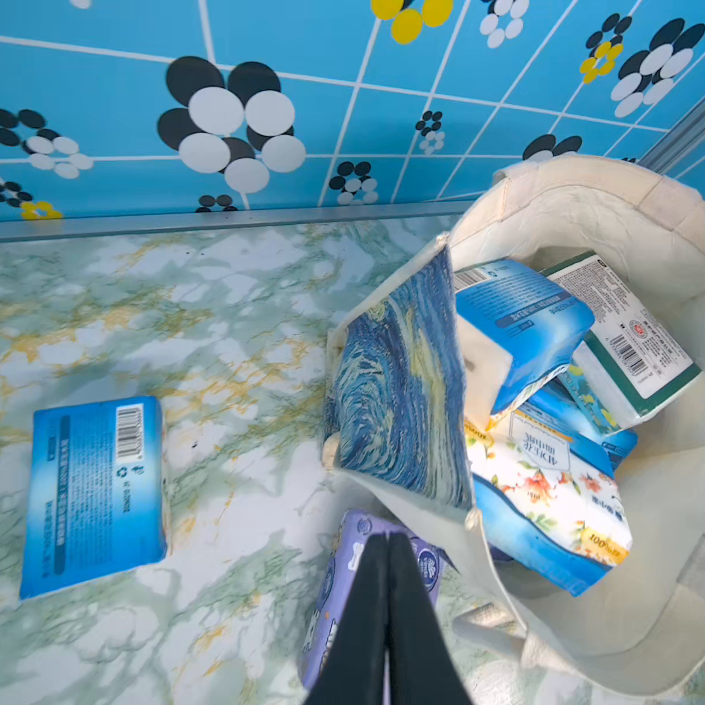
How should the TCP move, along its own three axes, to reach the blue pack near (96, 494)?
left by 23.0 cm, down by 16.6 cm, forward by 16.7 cm
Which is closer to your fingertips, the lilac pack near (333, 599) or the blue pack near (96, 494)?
lilac pack
